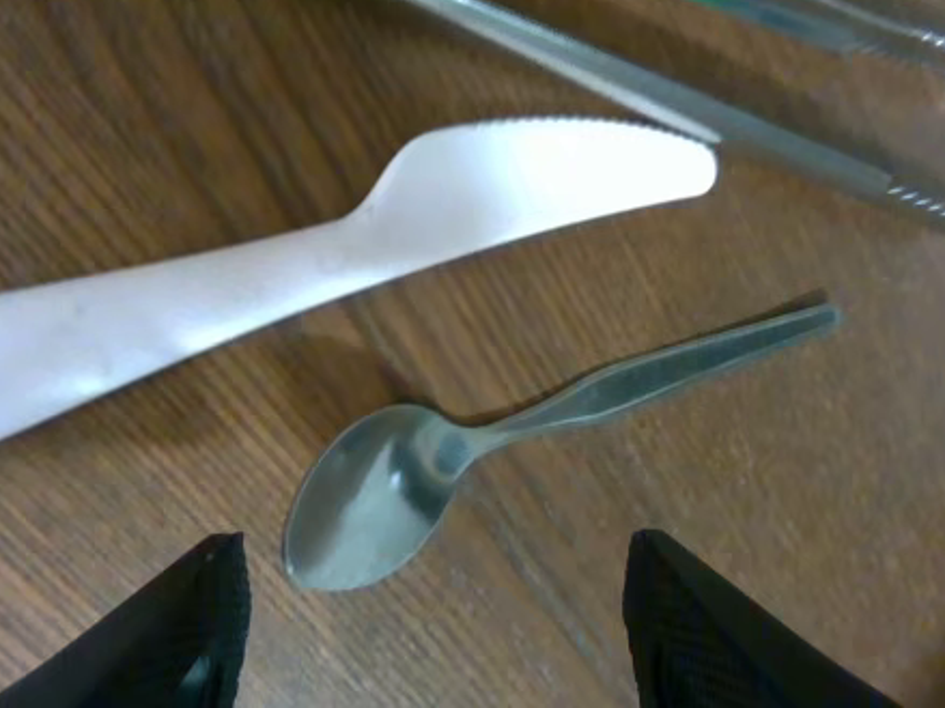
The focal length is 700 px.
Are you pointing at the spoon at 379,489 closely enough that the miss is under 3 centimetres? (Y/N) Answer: Y.
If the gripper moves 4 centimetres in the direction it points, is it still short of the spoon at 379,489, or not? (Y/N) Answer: N.
